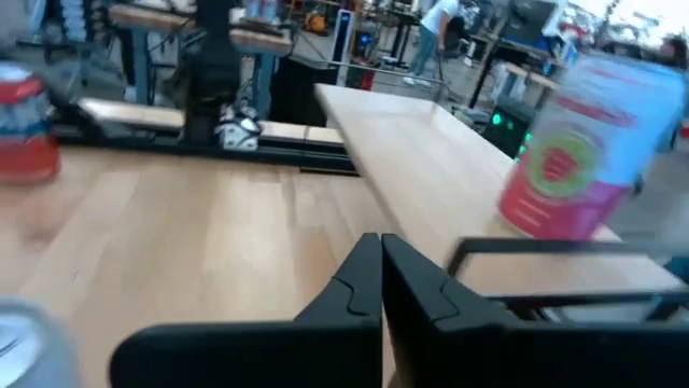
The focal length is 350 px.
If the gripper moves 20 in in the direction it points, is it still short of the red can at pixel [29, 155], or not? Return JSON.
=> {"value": false}
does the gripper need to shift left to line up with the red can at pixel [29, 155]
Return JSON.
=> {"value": true}
